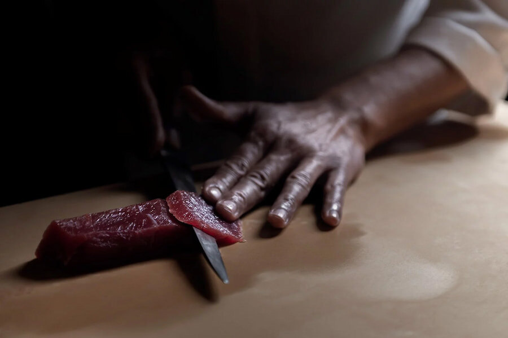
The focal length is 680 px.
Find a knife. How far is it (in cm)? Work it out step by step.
Pixel: (187, 184)
Opposite edges: (167, 146), (224, 283)
Size in the image = √((224 - 167)² + (283 - 146)²) = 148 px
Real size ≈ 17.9 cm
Distance = focal length · real size / size in the image = 680 · 17.9 / 148 = 82.2 cm
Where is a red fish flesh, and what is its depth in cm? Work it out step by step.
Pixel: (125, 233)
Opposite edges: (39, 244), (239, 223)
Size in the image = √((239 - 39)² + (244 - 223)²) = 201 px
Real size ≈ 20.9 cm
Distance = focal length · real size / size in the image = 680 · 20.9 / 201 = 70.7 cm
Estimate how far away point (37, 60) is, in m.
0.998
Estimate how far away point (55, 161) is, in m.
1.032
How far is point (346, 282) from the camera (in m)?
0.678
